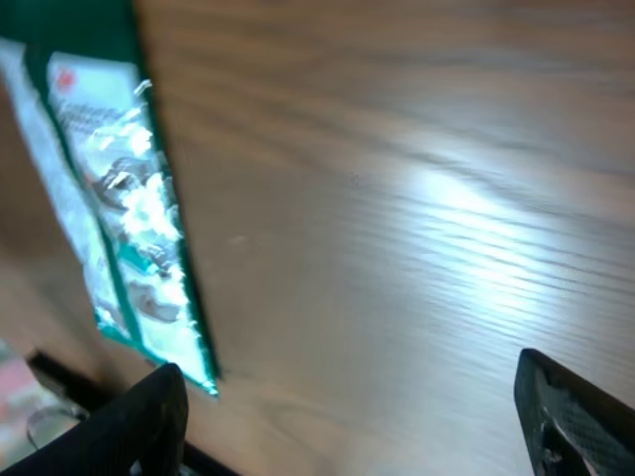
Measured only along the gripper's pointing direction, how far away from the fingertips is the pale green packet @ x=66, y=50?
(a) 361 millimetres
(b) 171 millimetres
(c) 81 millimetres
b
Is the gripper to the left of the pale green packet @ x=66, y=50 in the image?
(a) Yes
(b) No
b
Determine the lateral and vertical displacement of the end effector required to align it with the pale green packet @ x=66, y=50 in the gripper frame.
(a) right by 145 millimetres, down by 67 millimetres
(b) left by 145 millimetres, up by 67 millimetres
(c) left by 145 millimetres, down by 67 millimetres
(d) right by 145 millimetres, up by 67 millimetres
b
